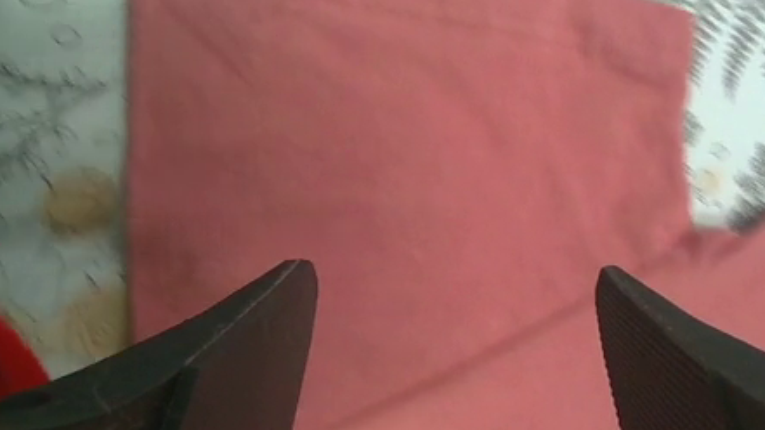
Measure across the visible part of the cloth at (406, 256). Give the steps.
True span: about 18.5 cm
Edges: (131, 253), (648, 260)
Apparent span = sqrt((648 - 131)^2 + (260 - 253)^2) = 517 px
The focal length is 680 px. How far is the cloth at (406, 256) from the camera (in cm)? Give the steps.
Depth = focal length * true span / apparent span = 680 * 18.5 / 517 = 24.3 cm
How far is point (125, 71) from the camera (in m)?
0.20
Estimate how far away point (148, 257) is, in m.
0.21
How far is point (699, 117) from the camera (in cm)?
26.8
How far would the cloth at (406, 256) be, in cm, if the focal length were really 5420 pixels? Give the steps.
Depth = focal length * true span / apparent span = 5420 * 18.5 / 517 = 193.9 cm
